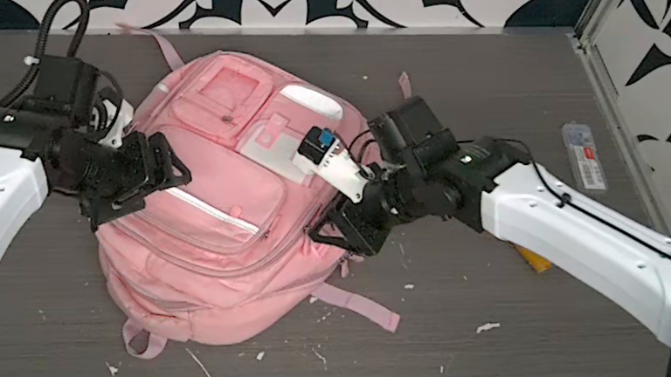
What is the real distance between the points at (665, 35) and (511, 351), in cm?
57.8
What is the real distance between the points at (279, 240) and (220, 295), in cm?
10.2
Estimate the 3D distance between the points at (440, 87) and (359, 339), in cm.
50.1
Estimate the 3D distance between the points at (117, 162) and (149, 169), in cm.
3.6
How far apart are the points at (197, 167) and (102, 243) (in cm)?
16.8
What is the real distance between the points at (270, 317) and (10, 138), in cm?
45.6
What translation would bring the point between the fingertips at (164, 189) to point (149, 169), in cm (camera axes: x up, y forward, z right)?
3.5, -9.5, -0.4
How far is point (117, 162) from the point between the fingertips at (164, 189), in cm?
11.4
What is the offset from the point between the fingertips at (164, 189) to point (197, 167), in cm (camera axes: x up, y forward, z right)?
1.5, 12.6, 3.2
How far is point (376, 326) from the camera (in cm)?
88.9
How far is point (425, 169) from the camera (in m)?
0.659
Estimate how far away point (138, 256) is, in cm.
86.2
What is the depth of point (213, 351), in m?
0.868
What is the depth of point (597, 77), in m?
1.246
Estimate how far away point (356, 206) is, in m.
0.741
